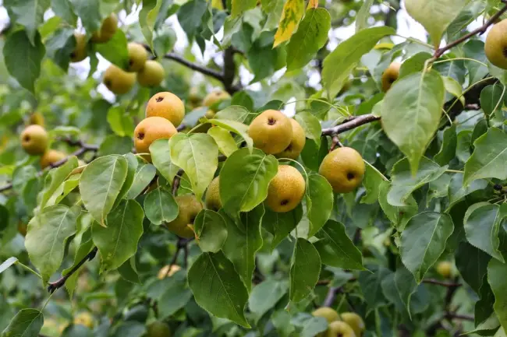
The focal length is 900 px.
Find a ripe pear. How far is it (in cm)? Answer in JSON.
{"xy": [285, 189], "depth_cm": 82.9}
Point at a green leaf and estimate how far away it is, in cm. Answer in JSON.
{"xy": [413, 113], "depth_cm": 71.1}
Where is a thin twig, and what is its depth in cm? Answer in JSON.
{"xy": [72, 272], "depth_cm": 87.9}
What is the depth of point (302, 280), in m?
0.88
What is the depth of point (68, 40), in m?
1.30
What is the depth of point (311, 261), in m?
0.87
